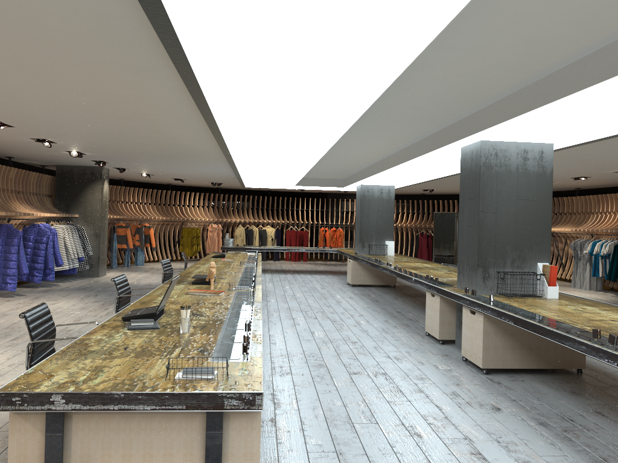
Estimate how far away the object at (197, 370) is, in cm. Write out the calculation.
Opposite edges: (166, 368), (228, 368)
Actual size ≈ 30.8 cm
Apparent size = 228 - 166 = 62 px
Focal length ≈ 540 px
Distance from the camera = focal length · actual size / apparent size = 540 · 30.8 / 62 = 268.3 cm
